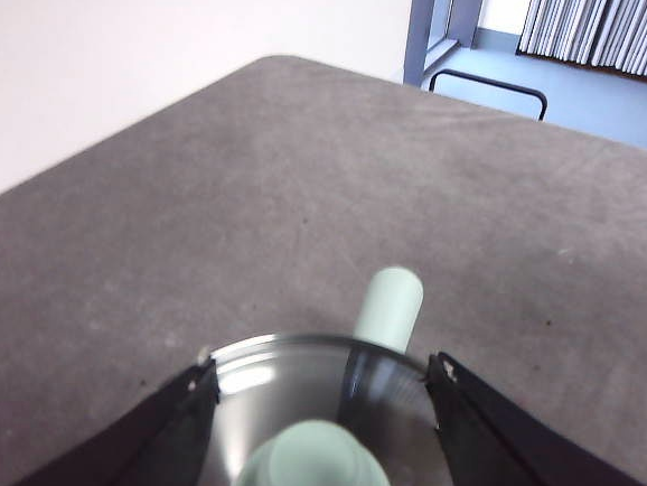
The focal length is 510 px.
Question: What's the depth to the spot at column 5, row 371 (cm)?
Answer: 37 centimeters

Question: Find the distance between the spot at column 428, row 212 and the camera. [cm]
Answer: 53 centimeters

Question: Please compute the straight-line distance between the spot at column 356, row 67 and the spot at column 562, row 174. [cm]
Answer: 65 centimeters

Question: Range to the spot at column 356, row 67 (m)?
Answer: 1.14 meters

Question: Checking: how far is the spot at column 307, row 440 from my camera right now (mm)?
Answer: 144 millimeters

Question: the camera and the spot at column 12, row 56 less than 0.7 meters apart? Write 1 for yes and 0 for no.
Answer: 1

